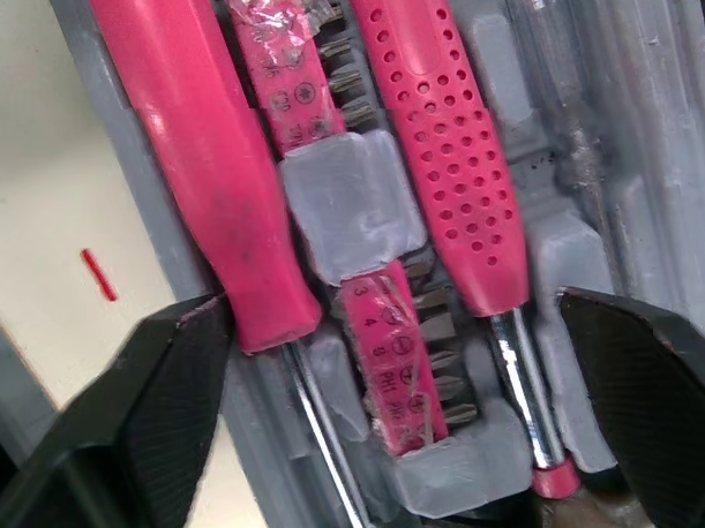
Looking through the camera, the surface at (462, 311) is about 11.2 cm away.
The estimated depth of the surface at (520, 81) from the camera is 10.2 cm.
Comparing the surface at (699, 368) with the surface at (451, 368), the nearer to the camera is the surface at (699, 368).
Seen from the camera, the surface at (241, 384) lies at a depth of 11.0 cm.
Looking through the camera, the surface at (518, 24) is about 10.0 cm away.
